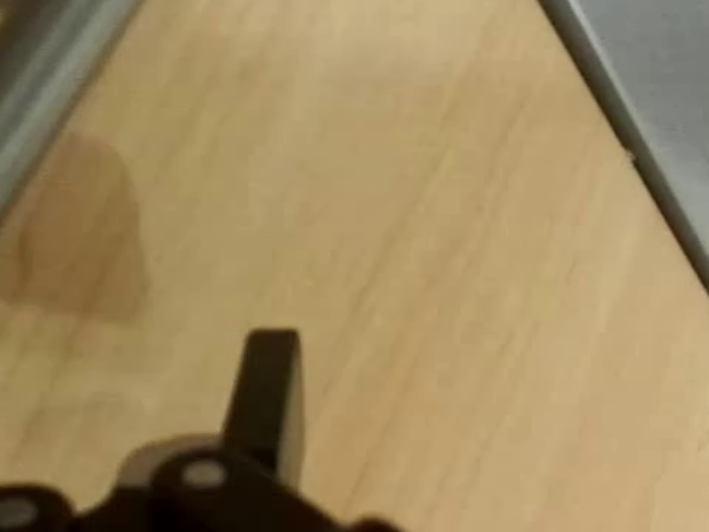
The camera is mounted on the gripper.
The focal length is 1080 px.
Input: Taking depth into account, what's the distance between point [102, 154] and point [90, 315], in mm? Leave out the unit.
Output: 24
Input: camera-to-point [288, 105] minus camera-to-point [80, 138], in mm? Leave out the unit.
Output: 30
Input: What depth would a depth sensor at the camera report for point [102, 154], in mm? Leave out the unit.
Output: 160
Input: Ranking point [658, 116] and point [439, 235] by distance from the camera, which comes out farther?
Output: point [658, 116]
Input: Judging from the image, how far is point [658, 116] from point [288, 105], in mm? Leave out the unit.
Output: 131
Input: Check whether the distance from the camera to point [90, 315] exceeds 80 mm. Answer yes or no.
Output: Yes.
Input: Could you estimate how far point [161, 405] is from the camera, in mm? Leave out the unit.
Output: 173
